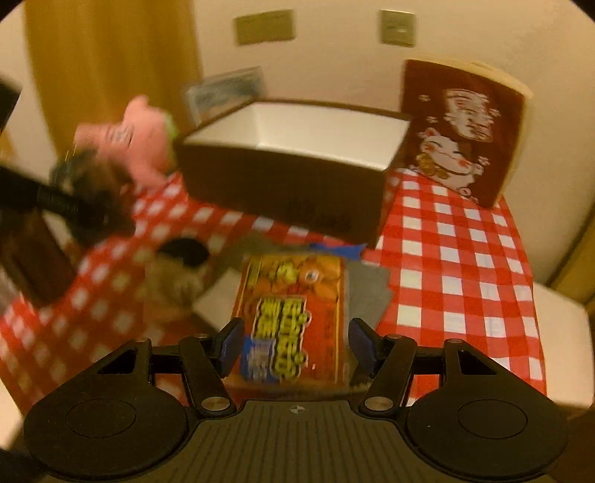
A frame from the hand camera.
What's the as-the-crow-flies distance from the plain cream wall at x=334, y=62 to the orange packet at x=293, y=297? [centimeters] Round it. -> 61 cm
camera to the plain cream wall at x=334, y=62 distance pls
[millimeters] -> 563 mm
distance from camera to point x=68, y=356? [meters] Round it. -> 0.25 m
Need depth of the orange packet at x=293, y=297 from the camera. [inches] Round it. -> 10 in
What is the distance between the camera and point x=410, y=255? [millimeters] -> 346 mm
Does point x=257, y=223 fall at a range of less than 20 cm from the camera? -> no
